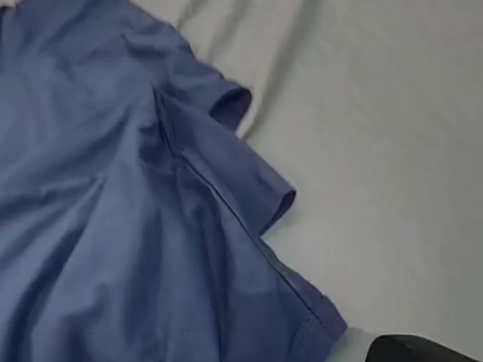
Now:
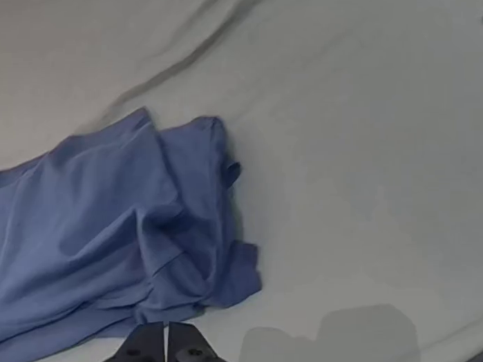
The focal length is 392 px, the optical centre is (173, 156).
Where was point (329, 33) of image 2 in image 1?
[356, 237]
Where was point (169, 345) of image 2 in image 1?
on the gripper
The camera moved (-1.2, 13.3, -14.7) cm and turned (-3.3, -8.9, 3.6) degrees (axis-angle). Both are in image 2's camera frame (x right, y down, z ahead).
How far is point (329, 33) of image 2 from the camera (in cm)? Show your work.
Match in image 1: (356, 237)
Lens distortion: too large to triangulate
Depth ≈ 31.9 cm
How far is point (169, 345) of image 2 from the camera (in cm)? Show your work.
Match in image 1: it moves with the camera, so can't triangulate
Depth ≈ 8.9 cm
